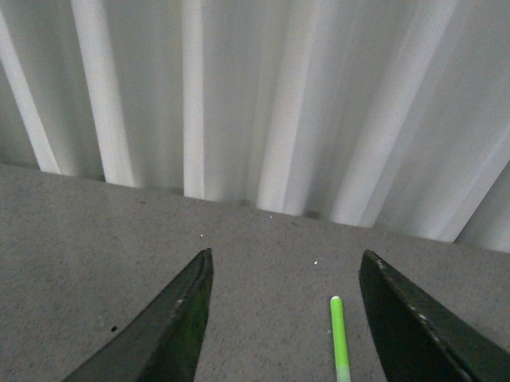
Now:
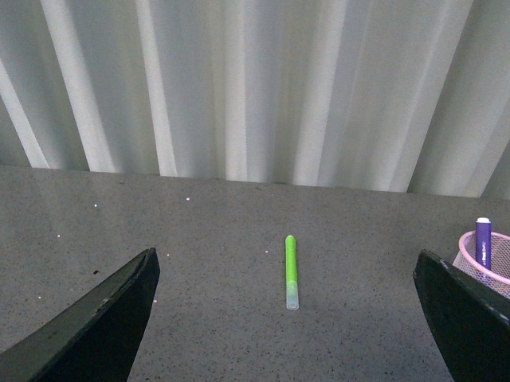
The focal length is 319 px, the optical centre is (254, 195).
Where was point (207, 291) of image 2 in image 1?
[245, 369]
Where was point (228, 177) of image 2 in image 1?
[260, 206]
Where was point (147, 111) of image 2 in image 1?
[179, 127]
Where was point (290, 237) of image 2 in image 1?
[336, 299]
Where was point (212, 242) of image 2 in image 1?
[247, 296]
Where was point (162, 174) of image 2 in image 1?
[186, 195]
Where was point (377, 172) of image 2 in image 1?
[426, 217]
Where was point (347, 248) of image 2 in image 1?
hidden
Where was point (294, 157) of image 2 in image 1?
[337, 192]
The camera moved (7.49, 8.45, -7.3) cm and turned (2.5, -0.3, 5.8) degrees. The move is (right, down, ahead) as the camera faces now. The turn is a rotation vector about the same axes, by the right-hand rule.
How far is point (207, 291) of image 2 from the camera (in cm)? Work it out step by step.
Match in image 1: (245, 369)
Lens distortion: small
Without the rotation = (245, 369) rotated by (-2.5, 0.3, -5.8) degrees = (265, 387)
Parallax in y = 387 - 291 = 96 px
Pixels from centre = 387 - 195 = 192 px
Depth = (focal length * move down - pixels from centre * move ahead) / parallax = (319 * 8.45 - 192 * (-7.3)) / 96 = (2695.55 - (-1401.6)) / 96 = 4097.15 / 96 = 42.7 cm
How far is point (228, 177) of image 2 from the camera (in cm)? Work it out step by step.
Match in image 1: (260, 206)
Lens distortion: small
Without the rotation = (260, 206) rotated by (-2.5, 0.3, -5.8) degrees = (263, 219)
Parallax in y = 219 - 177 = 42 px
Pixels from centre = 219 - 195 = 24 px
Depth = (focal length * move down - pixels from centre * move ahead) / parallax = (319 * 8.45 - 24 * (-7.3)) / 42 = (2695.55 - (-175.2)) / 42 = 2870.75 / 42 = 68.4 cm
